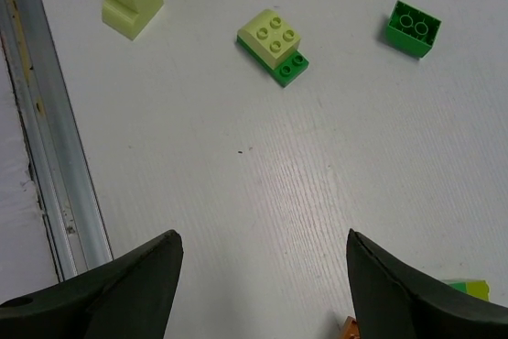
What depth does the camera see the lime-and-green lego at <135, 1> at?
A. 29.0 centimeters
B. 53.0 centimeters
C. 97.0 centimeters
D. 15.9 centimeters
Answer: A.
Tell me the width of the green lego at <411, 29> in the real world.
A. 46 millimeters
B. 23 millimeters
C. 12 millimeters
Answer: A.
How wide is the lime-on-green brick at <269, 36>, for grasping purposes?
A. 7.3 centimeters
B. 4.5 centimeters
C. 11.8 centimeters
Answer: B.
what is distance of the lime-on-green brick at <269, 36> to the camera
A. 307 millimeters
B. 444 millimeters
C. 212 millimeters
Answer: A.
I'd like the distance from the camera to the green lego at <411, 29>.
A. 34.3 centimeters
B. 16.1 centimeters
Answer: A.
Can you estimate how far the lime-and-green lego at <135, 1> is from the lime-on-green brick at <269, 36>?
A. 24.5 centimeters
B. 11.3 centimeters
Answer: B.
